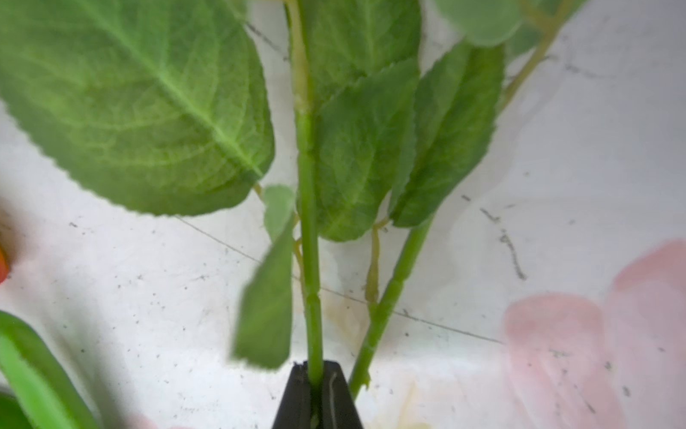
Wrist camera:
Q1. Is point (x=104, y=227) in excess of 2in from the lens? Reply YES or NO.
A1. YES

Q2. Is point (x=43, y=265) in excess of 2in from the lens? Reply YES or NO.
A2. YES

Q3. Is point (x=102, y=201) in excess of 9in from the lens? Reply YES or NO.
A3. NO

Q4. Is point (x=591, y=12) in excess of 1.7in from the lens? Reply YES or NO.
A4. YES

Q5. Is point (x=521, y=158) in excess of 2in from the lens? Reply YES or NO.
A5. YES

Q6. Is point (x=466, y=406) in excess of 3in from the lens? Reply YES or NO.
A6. YES

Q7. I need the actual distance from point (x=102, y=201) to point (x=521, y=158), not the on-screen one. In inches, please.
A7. about 5.8in

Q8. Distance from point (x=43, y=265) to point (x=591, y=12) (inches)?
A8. about 8.1in

